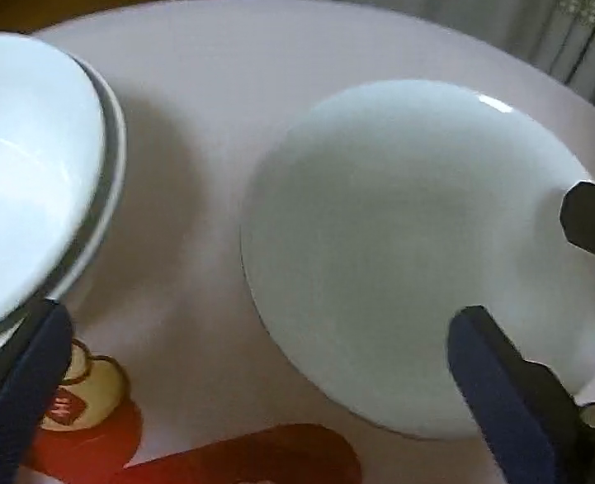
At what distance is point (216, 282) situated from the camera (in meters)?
0.239

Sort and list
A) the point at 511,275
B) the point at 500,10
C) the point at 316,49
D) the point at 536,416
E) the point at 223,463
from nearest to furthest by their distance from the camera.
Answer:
the point at 536,416 → the point at 223,463 → the point at 511,275 → the point at 316,49 → the point at 500,10

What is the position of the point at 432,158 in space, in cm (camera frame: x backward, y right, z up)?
(-26.6, 7.1, 4.2)

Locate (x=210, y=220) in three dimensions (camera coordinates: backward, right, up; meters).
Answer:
(-0.253, -0.042, 0.010)

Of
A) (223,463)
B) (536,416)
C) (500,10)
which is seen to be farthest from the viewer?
(500,10)

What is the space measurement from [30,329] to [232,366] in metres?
0.140

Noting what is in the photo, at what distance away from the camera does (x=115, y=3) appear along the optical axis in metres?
1.381

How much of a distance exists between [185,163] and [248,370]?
113 millimetres

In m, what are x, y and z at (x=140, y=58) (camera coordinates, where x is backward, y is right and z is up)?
(-0.302, -0.097, 0.113)

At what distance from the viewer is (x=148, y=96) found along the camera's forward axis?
11.31 inches

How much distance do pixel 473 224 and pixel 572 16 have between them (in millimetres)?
843

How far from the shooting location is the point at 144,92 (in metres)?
0.289

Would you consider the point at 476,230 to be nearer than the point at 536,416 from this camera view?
No

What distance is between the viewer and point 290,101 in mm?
290

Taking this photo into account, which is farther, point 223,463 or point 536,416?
point 223,463

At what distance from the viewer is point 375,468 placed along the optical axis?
0.669ft

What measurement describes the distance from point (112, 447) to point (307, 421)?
82mm

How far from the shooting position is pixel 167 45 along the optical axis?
30.8cm

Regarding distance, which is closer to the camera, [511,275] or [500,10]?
[511,275]

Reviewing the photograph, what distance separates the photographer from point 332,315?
23.3cm

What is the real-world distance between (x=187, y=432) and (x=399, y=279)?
11.7 cm

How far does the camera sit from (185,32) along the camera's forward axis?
12.36 inches

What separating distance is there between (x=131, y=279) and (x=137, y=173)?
0.196 feet
